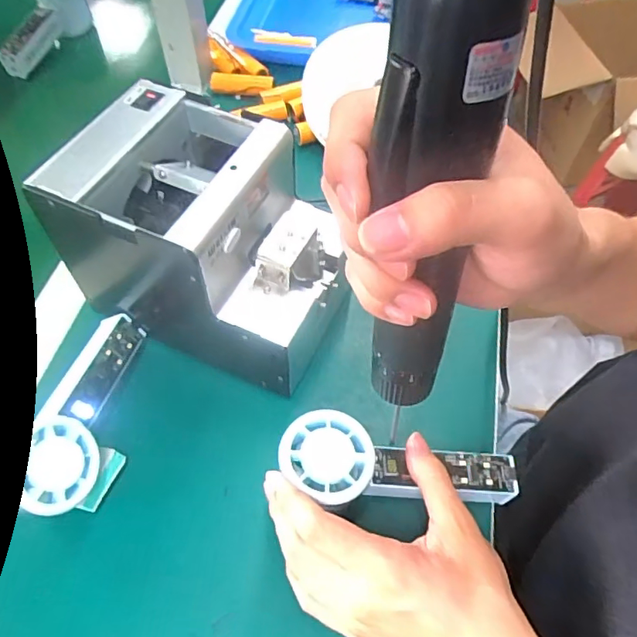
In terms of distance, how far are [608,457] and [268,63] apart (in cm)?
55.6

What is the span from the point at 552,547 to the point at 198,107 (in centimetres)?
38.6

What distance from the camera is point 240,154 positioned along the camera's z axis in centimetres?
33.7

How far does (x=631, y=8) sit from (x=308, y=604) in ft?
5.99

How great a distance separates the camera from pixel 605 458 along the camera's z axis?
0.31 m

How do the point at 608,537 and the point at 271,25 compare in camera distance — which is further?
the point at 271,25

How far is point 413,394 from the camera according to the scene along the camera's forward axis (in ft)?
0.87

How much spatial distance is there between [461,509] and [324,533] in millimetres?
85

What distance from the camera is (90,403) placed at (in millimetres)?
360

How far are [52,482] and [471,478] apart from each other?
259 millimetres

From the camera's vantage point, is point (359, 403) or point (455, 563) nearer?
point (455, 563)

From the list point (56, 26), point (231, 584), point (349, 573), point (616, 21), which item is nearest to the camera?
point (349, 573)

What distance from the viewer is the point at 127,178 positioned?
0.35 m

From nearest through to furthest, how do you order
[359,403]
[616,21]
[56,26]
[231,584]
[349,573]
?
[349,573] < [231,584] < [359,403] < [56,26] < [616,21]

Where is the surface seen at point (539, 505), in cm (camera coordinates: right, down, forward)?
(15.8, 13.3, 37.2)

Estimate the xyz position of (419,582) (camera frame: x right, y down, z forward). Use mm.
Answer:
(52, 135, 268)

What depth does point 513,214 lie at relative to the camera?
165 millimetres

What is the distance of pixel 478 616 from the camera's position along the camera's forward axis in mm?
265

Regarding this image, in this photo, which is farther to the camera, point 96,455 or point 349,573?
point 96,455

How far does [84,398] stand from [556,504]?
0.33 m

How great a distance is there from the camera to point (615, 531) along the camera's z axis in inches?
11.56

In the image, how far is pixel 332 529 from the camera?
27.8cm

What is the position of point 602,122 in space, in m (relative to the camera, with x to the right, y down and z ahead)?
(0.731, -0.504, 1.345)
